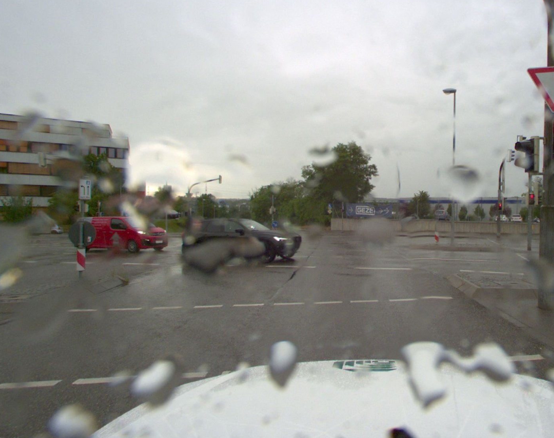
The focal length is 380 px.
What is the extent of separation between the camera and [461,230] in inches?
1274

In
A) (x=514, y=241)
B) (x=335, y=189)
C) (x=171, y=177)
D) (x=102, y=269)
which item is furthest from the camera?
(x=335, y=189)

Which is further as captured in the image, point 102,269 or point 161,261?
point 161,261

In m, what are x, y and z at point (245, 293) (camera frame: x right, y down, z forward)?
(-0.55, 1.50, 8.14)

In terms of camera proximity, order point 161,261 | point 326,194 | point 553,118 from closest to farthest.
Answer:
point 553,118
point 161,261
point 326,194

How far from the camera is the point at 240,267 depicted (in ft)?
42.8

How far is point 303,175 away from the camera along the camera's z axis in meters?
68.1

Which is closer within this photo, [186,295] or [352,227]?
[186,295]

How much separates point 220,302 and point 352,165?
42.0 metres

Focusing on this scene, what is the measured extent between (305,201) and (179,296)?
64.5 m

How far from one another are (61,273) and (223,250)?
226 inches

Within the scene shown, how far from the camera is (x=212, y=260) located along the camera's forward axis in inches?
611

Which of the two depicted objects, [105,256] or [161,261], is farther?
[161,261]

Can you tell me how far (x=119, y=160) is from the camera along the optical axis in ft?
225

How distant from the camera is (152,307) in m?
7.32

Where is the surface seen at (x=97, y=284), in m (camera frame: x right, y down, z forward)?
(-3.86, 1.46, 9.68)

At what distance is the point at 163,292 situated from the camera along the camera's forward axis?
8925 millimetres

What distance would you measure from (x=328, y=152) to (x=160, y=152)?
22487 millimetres

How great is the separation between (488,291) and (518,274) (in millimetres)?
3263

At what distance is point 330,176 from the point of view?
4923cm

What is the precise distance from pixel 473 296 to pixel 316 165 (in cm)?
4743

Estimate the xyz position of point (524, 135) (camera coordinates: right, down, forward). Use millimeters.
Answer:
(4160, -1391, 5733)

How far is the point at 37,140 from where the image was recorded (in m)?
65.4
